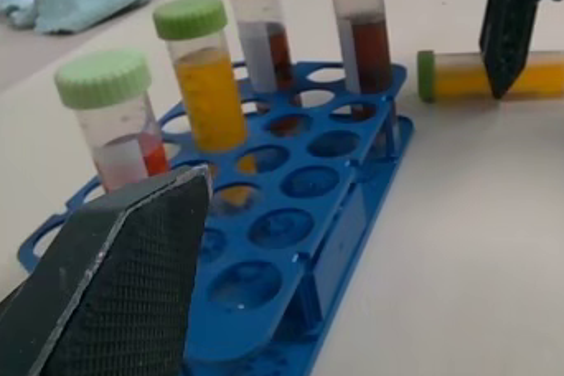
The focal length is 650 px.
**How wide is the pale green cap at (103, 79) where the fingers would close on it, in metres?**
0.033 m

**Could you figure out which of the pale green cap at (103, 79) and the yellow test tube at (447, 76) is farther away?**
the yellow test tube

